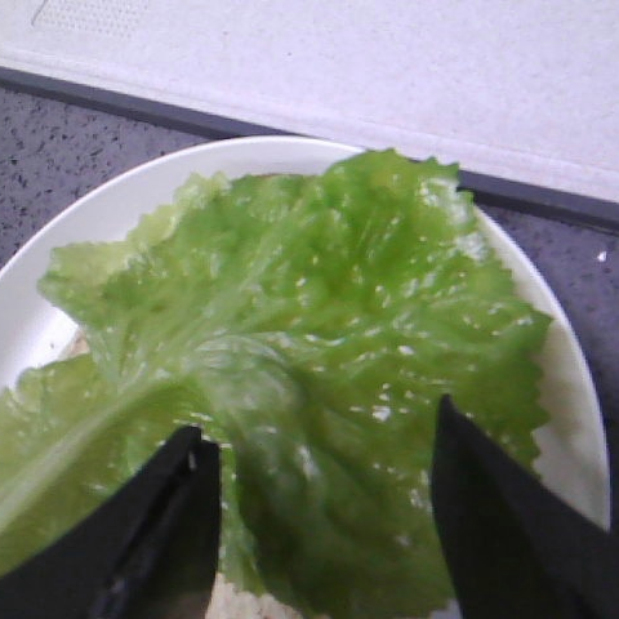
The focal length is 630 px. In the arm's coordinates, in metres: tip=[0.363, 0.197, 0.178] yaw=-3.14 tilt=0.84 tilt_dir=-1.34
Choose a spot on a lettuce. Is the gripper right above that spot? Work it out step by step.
Lettuce: pixel (314, 285)
Where the gripper would land: (342, 481)
Gap right in the image ≈ -0.006 m
Gap up in the image ≈ 0.047 m
Image right, in the arm's axes = (cos(yaw), sin(yaw)) = (cos(-3.14), sin(-3.14)) = (-1.000, -0.002)
Image up, in the arm's axes = (-sin(yaw), cos(yaw)) = (0.002, -1.000)
Move = gap right × image right + gap up × image up = -0.006 × (-1.000, -0.002) + 0.047 × (0.002, -1.000) = (0.006, -0.047) m
Goal = tip + move = (0.363, 0.197) + (0.006, -0.047) = (0.369, 0.150) m
Length of the move = √(0.006² + (-0.047)²) = 0.047 m
Lined up (within 0.02 m)? 0.047 ≥ 0.02, so no
